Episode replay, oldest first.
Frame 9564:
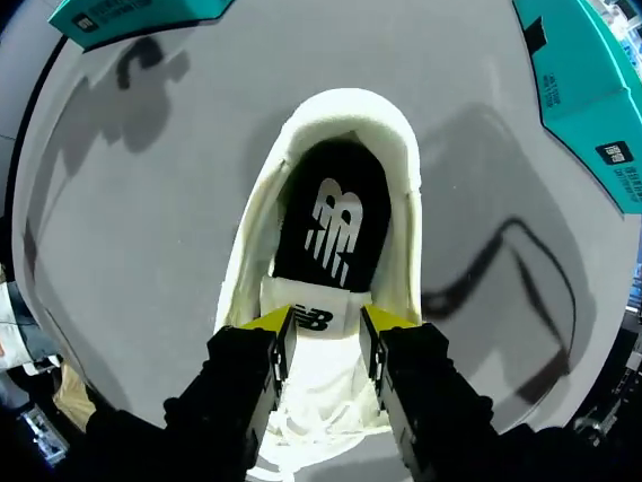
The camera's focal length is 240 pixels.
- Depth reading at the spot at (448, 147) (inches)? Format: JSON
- {"result_in": 6.8}
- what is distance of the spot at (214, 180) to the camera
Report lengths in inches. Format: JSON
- {"result_in": 7.1}
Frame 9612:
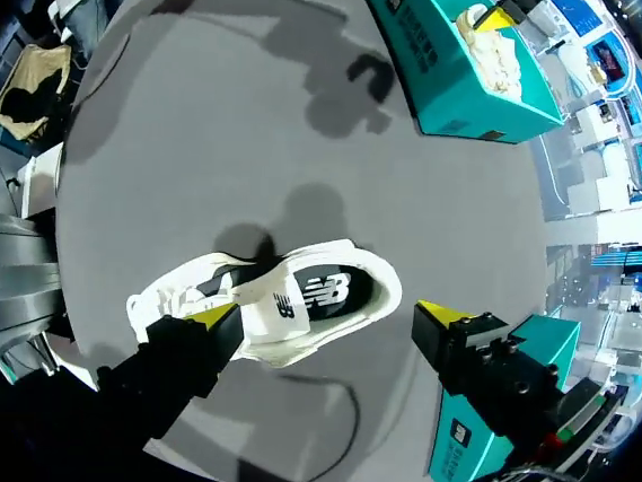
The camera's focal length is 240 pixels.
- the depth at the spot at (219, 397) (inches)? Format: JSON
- {"result_in": 10.2}
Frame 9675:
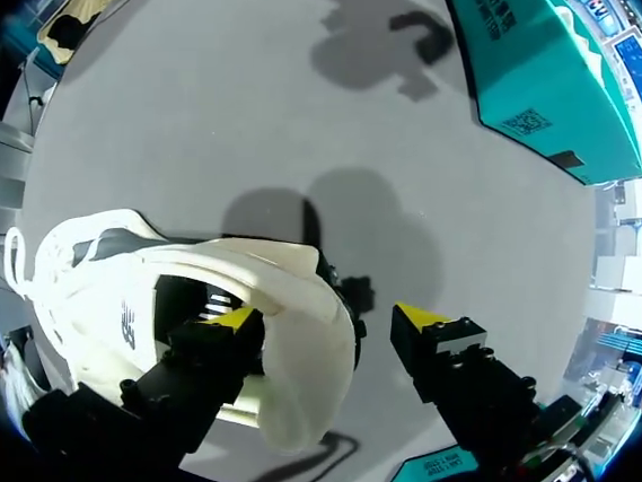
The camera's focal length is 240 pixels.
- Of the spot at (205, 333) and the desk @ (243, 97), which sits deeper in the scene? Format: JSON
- {"result": "desk @ (243, 97)"}
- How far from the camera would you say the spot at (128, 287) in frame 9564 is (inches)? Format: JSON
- {"result_in": 7.6}
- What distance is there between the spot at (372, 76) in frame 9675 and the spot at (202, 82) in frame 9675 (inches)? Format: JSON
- {"result_in": 6.0}
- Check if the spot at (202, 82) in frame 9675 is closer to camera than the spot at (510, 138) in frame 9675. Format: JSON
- {"result": true}
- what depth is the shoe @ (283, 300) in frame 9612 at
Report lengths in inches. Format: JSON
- {"result_in": 7.5}
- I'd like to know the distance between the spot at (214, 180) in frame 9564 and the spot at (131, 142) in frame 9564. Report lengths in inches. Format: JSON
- {"result_in": 4.9}
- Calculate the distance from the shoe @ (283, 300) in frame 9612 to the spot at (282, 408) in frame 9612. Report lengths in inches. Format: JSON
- {"result_in": 8.1}
